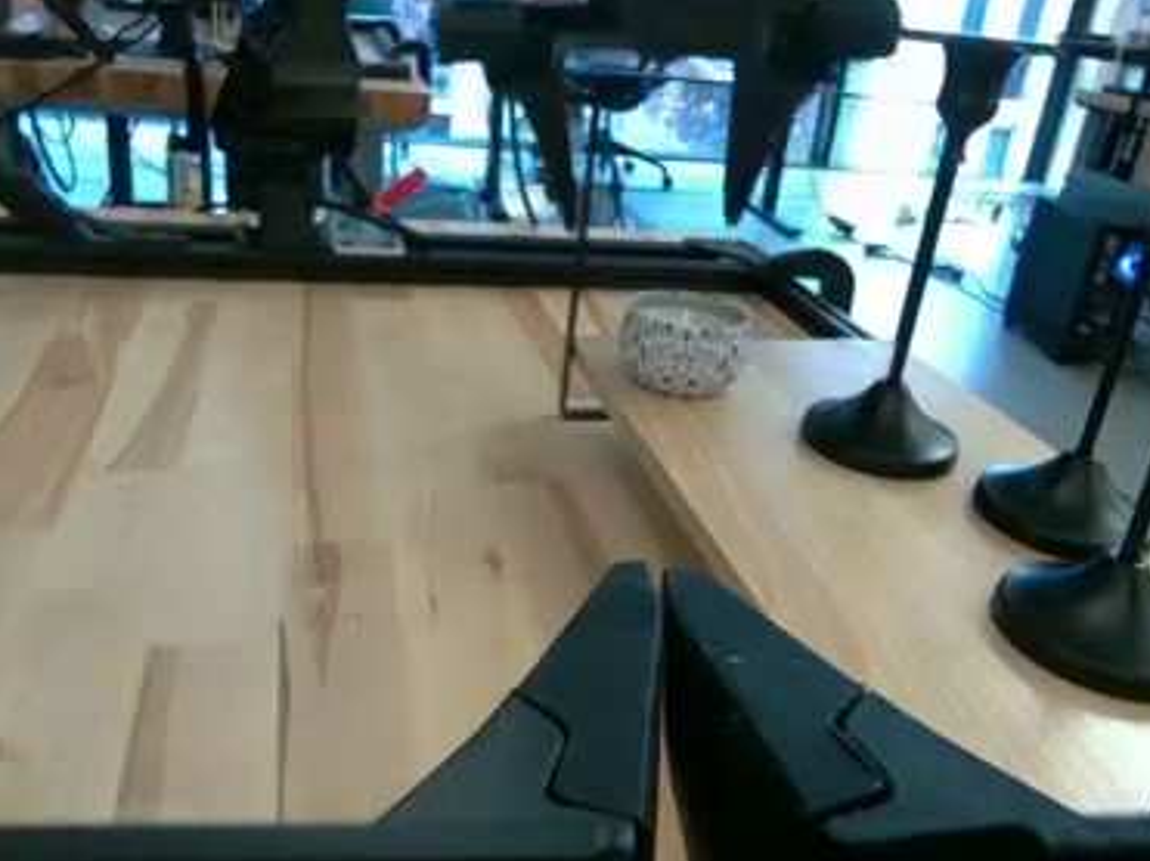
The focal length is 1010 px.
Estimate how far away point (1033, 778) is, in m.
0.266
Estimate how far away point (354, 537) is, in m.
0.422
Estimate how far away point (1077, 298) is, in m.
3.351
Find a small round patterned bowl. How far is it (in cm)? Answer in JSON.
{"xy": [683, 326], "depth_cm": 46.4}
